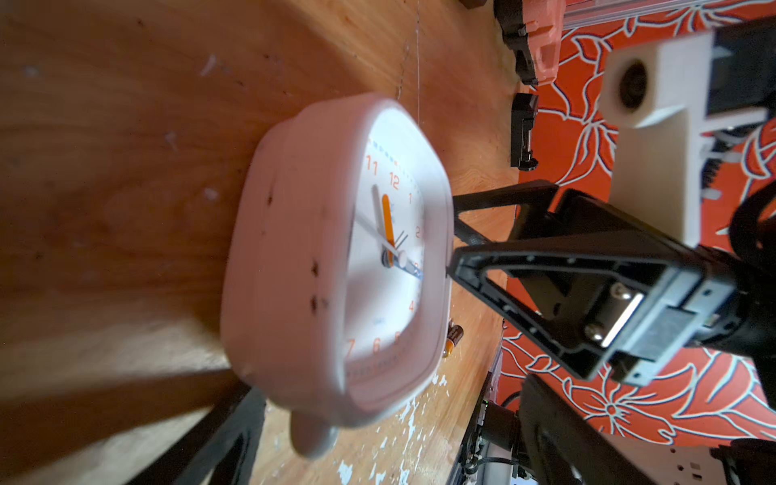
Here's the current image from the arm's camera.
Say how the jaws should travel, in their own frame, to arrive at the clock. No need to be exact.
left: 15 millimeters, up: 53 millimeters, back: 13 millimeters
